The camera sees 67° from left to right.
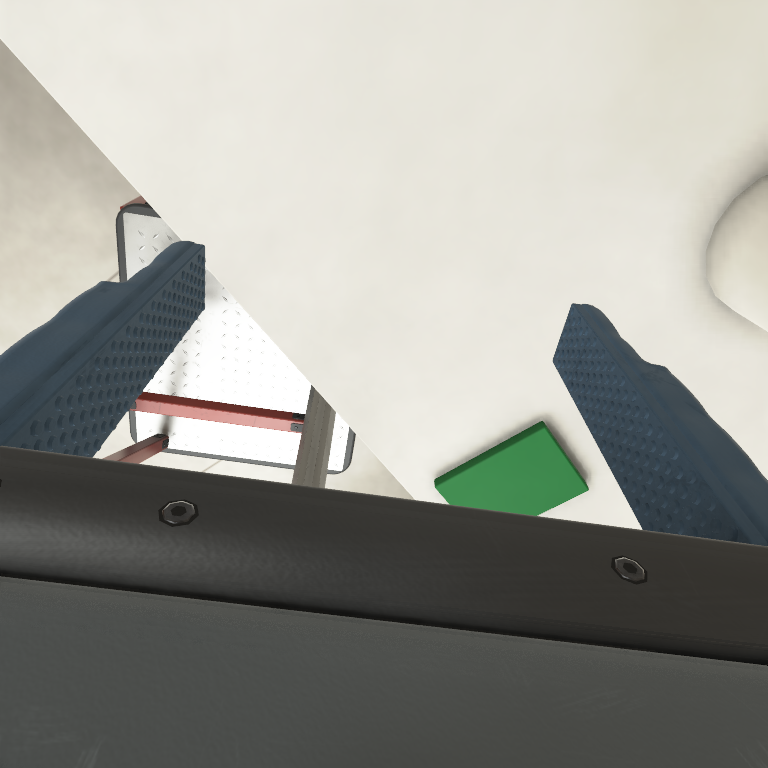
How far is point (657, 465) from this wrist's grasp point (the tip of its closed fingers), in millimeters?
106

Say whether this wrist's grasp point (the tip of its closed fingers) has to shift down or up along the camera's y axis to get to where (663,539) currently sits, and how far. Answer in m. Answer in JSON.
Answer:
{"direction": "down", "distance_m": 0.050}

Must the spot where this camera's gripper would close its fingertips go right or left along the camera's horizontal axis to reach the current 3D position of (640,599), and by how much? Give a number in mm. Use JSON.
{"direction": "right", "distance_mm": 31}

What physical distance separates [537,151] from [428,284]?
12.5cm

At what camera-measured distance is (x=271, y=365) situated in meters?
1.282

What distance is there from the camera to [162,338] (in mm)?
163

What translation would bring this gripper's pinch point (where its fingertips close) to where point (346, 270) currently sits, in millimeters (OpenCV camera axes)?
(-31, -63, 253)

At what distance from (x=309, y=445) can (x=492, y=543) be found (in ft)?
2.833

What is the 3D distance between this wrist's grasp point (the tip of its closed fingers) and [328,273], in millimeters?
266

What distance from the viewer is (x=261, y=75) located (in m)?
0.392

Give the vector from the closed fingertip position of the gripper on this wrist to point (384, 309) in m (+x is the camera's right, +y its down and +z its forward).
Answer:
(-0.001, -0.033, 0.269)

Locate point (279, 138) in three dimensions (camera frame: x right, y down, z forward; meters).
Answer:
(-0.075, -0.176, 0.412)

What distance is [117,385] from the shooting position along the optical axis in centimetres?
13.8

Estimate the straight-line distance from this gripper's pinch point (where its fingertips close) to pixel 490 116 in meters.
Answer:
0.264

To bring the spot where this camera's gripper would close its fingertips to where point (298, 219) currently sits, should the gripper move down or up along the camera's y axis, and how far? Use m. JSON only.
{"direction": "up", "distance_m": 0.098}

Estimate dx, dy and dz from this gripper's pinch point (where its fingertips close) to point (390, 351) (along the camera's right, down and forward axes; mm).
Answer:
(4, 0, 288)

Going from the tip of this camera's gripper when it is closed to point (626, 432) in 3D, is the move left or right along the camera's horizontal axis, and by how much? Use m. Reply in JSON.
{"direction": "right", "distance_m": 0.063}

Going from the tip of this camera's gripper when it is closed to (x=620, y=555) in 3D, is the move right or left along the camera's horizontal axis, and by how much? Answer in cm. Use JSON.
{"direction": "right", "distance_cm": 3.1}

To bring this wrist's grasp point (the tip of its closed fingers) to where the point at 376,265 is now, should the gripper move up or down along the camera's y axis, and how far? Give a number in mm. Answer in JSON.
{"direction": "up", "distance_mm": 66}
